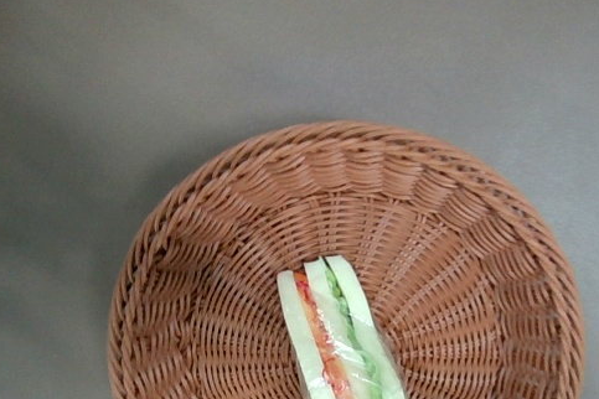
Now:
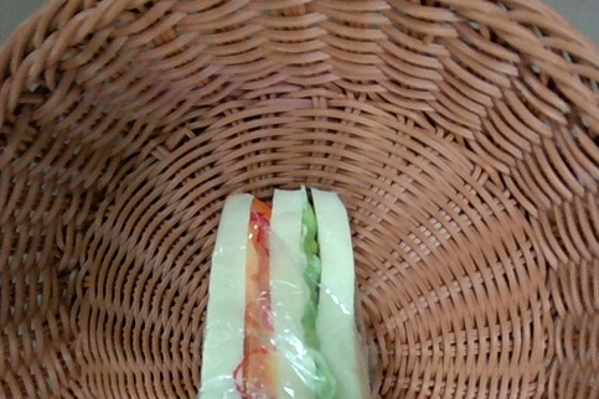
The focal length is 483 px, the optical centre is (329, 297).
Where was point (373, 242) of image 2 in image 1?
[370, 275]
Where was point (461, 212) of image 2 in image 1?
[417, 243]
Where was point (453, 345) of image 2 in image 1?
[436, 322]
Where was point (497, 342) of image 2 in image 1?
[463, 312]
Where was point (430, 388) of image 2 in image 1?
[431, 352]
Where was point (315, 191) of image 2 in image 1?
[328, 258]
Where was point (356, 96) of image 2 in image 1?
[334, 193]
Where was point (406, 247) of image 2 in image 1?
[390, 273]
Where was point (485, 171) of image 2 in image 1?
[424, 215]
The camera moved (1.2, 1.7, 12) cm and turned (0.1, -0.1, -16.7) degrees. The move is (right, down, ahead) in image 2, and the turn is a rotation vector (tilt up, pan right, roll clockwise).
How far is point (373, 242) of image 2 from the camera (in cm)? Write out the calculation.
In image 1: (370, 275)
Lens distortion: small
With the camera's turn undone = (370, 275) rotated by (-0.1, 0.1, 16.7) degrees = (375, 289)
Parallax in y = 289 - 242 = 47 px
Pixels from centre = 289 - 297 = -8 px
Depth = (focal length * move down - pixels from centre * move ahead) / parallax = (483 * 1.7 - (-8) * 12) / 47 = (821.1 - (-96)) / 47 = 917.1 / 47 = 19.5 cm
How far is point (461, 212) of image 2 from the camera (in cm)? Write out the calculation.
In image 1: (417, 243)
Lens distortion: small
With the camera's turn undone = (417, 243) rotated by (-0.1, 0.1, 16.7) degrees = (430, 272)
Parallax in y = 272 - 212 = 60 px
Pixels from centre = 272 - 297 = -25 px
Depth = (focal length * move down - pixels from centre * move ahead) / parallax = (483 * 1.7 - (-25) * 12) / 60 = (821.1 - (-300)) / 60 = 1121.1 / 60 = 18.7 cm
